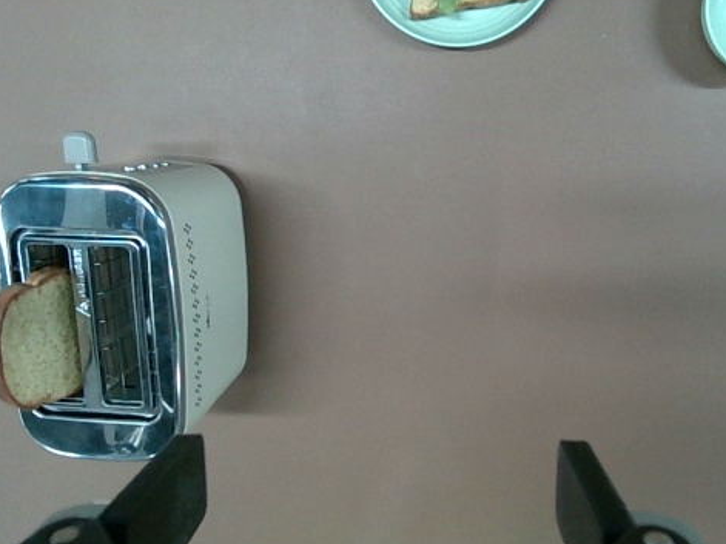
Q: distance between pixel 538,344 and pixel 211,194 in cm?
37.1
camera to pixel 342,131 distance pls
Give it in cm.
62.0
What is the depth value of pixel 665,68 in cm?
55.2
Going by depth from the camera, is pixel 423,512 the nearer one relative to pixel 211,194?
no
